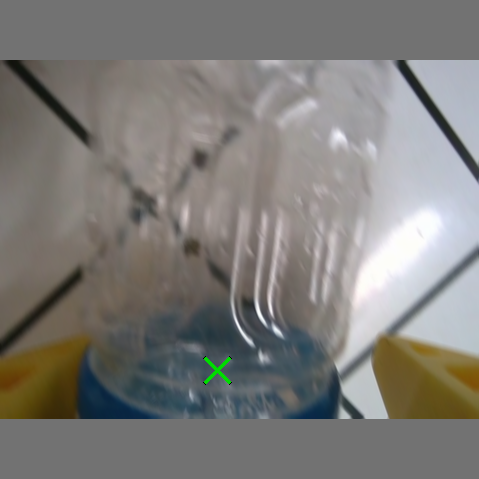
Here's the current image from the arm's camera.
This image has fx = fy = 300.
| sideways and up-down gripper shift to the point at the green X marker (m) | left: 0.008, down: 0.003 |
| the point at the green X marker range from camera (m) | 0.090 |
